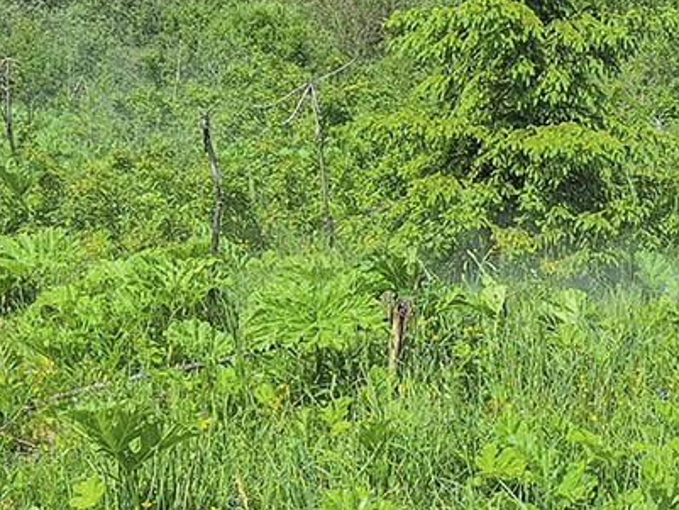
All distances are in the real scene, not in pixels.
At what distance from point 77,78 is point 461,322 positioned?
1912 cm

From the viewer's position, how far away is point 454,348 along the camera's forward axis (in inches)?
197

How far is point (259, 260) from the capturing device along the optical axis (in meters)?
7.65

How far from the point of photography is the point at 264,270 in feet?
24.1

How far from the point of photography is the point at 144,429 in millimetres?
3602

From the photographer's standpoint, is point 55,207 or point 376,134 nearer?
point 376,134

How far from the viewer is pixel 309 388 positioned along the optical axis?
482 cm

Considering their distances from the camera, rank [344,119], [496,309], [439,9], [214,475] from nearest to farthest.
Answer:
[214,475] → [496,309] → [439,9] → [344,119]

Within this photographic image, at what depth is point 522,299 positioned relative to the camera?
19.2 feet

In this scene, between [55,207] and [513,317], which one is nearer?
[513,317]

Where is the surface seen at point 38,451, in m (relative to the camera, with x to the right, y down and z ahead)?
(-1.15, 0.76, 4.23)

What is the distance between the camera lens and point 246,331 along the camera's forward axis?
500 centimetres

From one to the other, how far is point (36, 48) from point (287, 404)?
68.6ft

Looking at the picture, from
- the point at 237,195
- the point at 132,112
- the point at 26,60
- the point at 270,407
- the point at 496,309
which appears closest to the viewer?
the point at 270,407

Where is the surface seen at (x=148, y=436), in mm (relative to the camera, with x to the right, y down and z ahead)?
(-630, 604, 3604)

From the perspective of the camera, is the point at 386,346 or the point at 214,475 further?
the point at 386,346

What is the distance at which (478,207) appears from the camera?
6.99 metres

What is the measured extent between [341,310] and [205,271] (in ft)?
4.34

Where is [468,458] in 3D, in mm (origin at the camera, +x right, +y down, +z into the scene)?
(478, 752, 3886)

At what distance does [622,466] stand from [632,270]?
3.24m

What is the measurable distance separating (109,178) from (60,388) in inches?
181

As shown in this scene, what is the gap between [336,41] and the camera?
81.0ft

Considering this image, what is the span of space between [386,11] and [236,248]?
19568 millimetres
